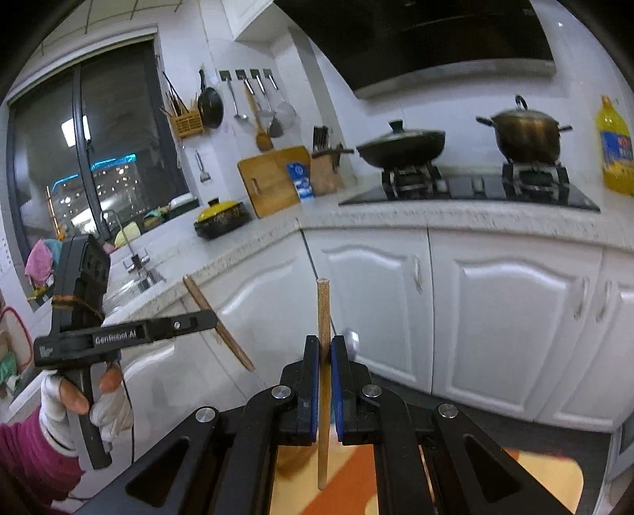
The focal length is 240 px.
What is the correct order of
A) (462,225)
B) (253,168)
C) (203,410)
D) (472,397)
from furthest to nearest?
(253,168)
(472,397)
(462,225)
(203,410)

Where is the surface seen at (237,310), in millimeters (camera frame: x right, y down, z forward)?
(-246, 88, 707)

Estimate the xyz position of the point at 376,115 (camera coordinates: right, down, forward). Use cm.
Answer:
(26.9, -78.0, 93.5)

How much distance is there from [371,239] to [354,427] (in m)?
0.624

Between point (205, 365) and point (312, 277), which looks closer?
point (205, 365)

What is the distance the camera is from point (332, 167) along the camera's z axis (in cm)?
102.2

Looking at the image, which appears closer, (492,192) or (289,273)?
(492,192)

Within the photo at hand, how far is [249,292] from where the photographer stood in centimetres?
72.9

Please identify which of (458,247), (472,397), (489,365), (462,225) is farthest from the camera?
(472,397)

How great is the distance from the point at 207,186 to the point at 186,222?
0.672 ft

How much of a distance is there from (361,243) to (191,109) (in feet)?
3.523

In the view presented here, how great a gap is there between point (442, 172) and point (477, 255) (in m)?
0.609

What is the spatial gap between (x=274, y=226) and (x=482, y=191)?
61.4cm

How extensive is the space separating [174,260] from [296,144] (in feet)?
2.672

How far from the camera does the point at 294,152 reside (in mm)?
1068

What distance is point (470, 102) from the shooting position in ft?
2.053

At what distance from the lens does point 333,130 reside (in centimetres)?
105.5

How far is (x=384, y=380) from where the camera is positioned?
0.976 meters

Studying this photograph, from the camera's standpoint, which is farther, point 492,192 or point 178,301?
point 178,301

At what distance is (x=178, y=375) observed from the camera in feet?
1.917

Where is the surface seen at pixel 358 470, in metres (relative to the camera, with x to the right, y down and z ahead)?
(0.060, 0.290, 0.289)

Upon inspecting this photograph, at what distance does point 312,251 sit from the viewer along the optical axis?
0.861m

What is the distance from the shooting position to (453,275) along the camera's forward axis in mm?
534
